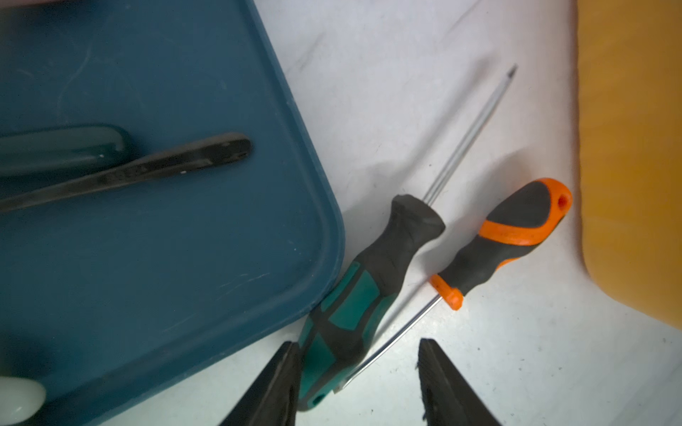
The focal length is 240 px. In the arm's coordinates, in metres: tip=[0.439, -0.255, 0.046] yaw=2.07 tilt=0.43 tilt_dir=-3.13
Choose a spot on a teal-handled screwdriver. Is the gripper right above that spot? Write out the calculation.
Teal-handled screwdriver: pixel (342, 323)
Where the gripper would land: (352, 349)
Offset right in the picture ≈ -0.005 m
Offset up in the picture ≈ 0.010 m
Picture right, in the arm's axes = (cos(yaw), sin(yaw)) = (cos(2.07), sin(2.07)) = (-0.479, 0.878)
Picture up, in the arm's axes = (-sin(yaw), cos(yaw)) = (-0.878, -0.479)
Move = offset right × picture right + offset up × picture up = -0.005 × (-0.479, 0.878) + 0.010 × (-0.878, -0.479) = (-0.006, -0.009) m
Target = tip + move = (0.439, -0.255) + (-0.006, -0.009) = (0.433, -0.264) m
Length of the move = √((-0.006)² + (-0.009)²) = 0.011 m
Lined up (within 0.02 m)? 0.011 < 0.02, so yes
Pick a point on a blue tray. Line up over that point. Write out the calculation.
Blue tray: pixel (150, 276)
Where the gripper would land: (352, 349)
Offset right in the picture ≈ -0.083 m
Offset up in the picture ≈ 0.026 m
Picture right, in the arm's axes = (cos(yaw), sin(yaw)) = (cos(2.07), sin(2.07)) = (-0.479, 0.878)
Picture up, in the arm's axes = (-sin(yaw), cos(yaw)) = (-0.878, -0.479)
Move = offset right × picture right + offset up × picture up = -0.083 × (-0.479, 0.878) + 0.026 × (-0.878, -0.479) = (0.017, -0.085) m
Target = tip + move = (0.439, -0.255) + (0.017, -0.085) = (0.456, -0.340) m
Length of the move = √(0.017² + (-0.085)²) = 0.087 m
Lined up before the move (within 0.02 m)? 0.087 ≥ 0.02, so no
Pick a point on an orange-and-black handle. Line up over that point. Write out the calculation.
Orange-and-black handle: pixel (526, 216)
Where the gripper would land: (352, 349)
Offset right in the picture ≈ 0.084 m
Offset up in the picture ≈ 0.048 m
Picture right, in the arm's axes = (cos(yaw), sin(yaw)) = (cos(2.07), sin(2.07)) = (-0.479, 0.878)
Picture up, in the arm's axes = (-sin(yaw), cos(yaw)) = (-0.878, -0.479)
Move = offset right × picture right + offset up × picture up = 0.084 × (-0.479, 0.878) + 0.048 × (-0.878, -0.479) = (-0.082, 0.051) m
Target = tip + move = (0.439, -0.255) + (-0.082, 0.051) = (0.357, -0.204) m
Length of the move = √((-0.082)² + 0.051²) = 0.097 m
Lined up before the move (within 0.02 m)? 0.097 ≥ 0.02, so no
